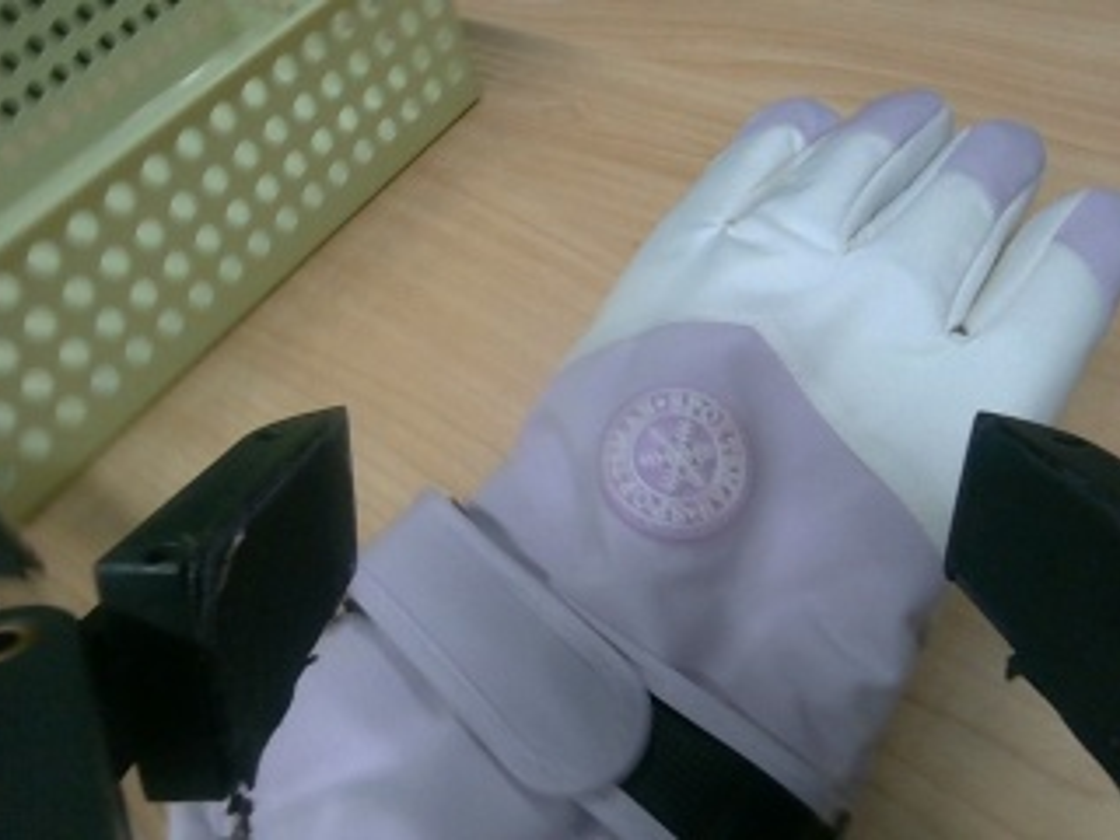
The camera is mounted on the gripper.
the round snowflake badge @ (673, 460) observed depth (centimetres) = 14
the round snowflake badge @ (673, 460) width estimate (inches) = 1
